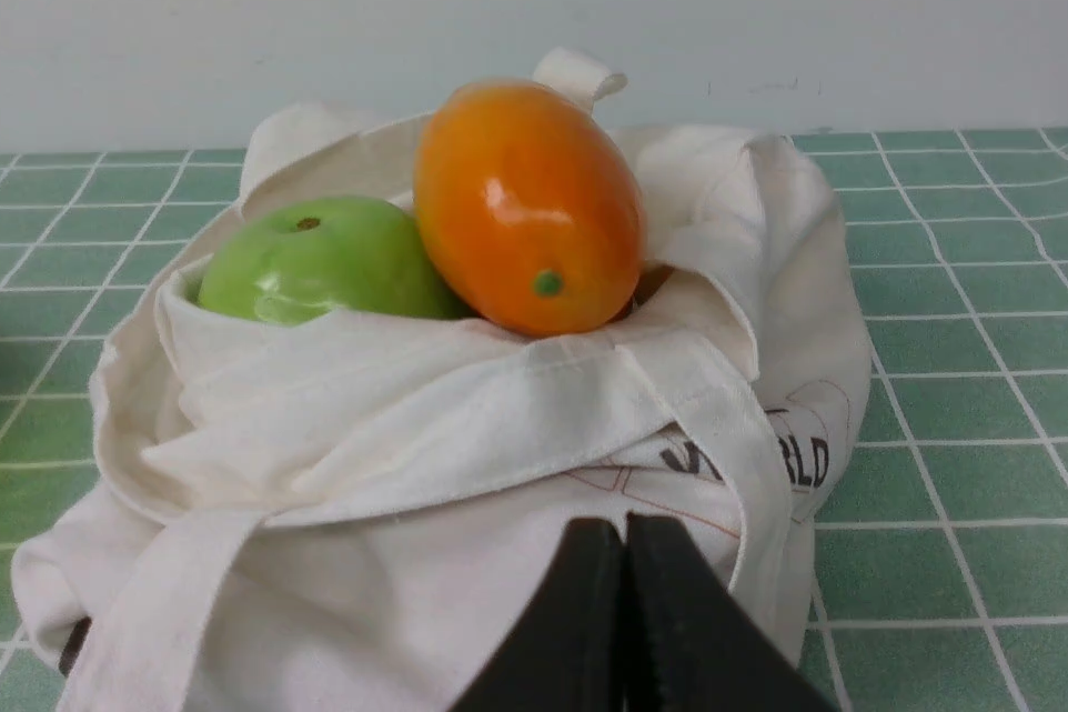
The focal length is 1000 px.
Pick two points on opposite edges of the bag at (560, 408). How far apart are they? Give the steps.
Actual span ≈ 22.4 cm
Edge pixels: (92, 408), (864, 408)
Span in the image = 864 - 92 = 772 px
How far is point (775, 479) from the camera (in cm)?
24.6
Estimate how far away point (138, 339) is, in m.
0.291
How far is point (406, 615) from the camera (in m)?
0.244
